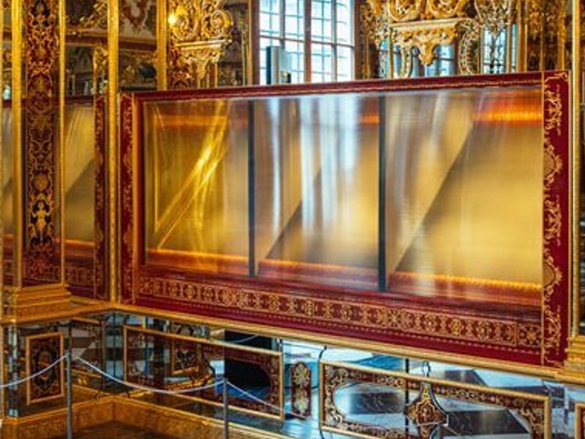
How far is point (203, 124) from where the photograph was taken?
6578 millimetres

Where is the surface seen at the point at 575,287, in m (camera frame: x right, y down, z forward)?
(1.22, 0.29, 4.65)

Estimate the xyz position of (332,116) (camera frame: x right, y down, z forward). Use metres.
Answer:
(0.21, -0.54, 5.83)

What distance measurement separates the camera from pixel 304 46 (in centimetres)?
1132

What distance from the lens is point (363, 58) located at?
36.6 feet

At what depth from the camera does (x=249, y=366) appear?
6662 mm

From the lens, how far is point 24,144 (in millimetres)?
6713

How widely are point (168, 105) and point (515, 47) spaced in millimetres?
5776

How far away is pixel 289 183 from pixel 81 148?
5.93 feet

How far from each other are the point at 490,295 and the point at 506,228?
0.33 m

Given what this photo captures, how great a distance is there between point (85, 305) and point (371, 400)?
1933 millimetres

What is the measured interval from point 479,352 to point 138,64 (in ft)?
10.3

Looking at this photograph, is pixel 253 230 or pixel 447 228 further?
pixel 253 230

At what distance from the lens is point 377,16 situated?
349 inches

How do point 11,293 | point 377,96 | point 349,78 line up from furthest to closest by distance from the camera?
point 349,78, point 11,293, point 377,96

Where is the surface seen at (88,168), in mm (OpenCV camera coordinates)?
(-1310, -330, 7247)

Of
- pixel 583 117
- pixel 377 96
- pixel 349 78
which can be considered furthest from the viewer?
pixel 349 78

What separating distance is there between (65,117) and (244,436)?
2416 millimetres

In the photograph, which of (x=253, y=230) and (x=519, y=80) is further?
(x=253, y=230)

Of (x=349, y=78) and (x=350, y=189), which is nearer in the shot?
(x=350, y=189)

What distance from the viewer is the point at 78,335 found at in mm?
7718

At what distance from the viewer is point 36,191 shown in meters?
6.83

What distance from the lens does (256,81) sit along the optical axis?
1087cm
